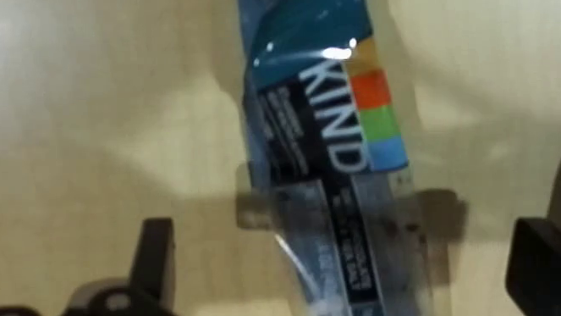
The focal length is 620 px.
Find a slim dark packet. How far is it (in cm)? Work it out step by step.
Pixel: (328, 165)
Opposite edges: (251, 182), (405, 150)
Span in the image = sqrt((405 - 251)^2 + (182 - 150)^2) = 157 px
Actual span: about 4.5 cm
Distance from the camera = focal length * actual span / span in the image = 620 * 4.5 / 157 = 17.8 cm
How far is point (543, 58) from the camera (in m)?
0.167
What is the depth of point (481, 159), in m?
0.178
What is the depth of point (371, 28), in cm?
15.9
